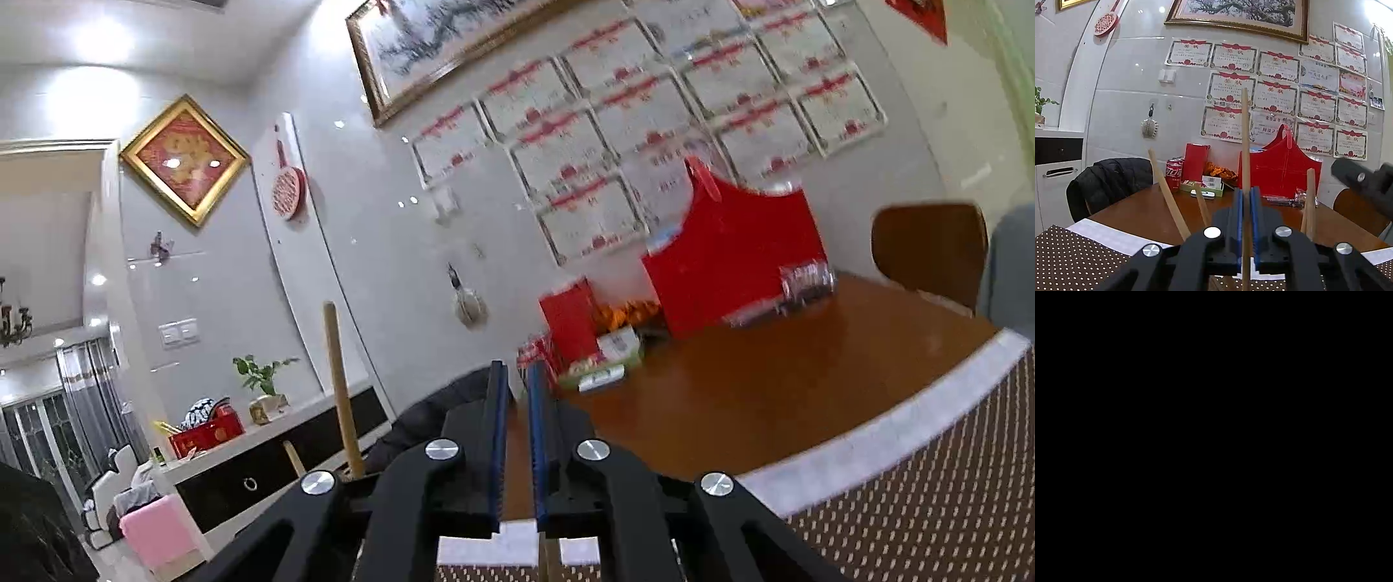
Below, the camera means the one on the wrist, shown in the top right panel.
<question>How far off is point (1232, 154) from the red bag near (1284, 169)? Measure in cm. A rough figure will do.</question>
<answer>32 cm</answer>
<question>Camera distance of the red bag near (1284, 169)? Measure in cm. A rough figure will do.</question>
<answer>88 cm</answer>
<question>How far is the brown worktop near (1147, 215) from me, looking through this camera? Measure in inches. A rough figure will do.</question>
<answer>20 in</answer>
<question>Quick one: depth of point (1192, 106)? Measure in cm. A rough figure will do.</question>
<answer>112 cm</answer>
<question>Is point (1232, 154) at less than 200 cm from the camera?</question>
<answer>yes</answer>
